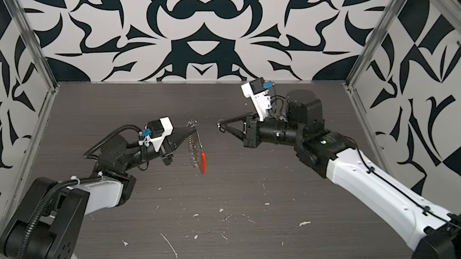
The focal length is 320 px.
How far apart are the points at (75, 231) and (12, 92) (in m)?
0.71
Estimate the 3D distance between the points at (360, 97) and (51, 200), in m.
1.19
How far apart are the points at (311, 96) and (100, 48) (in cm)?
80.8
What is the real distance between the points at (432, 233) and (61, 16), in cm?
110.2
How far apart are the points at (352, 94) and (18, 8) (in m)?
1.26
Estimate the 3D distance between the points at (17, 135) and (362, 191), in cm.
101.6
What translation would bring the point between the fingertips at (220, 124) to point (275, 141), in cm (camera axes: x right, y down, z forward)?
11.0, 3.5, -7.9
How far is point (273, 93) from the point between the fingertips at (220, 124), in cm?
14.9
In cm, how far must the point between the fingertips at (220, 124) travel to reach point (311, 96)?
22.6
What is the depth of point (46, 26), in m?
1.09
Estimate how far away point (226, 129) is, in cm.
74.9
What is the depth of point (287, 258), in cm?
83.1
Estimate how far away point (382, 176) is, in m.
0.52
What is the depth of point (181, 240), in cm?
86.5
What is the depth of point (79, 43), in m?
1.15
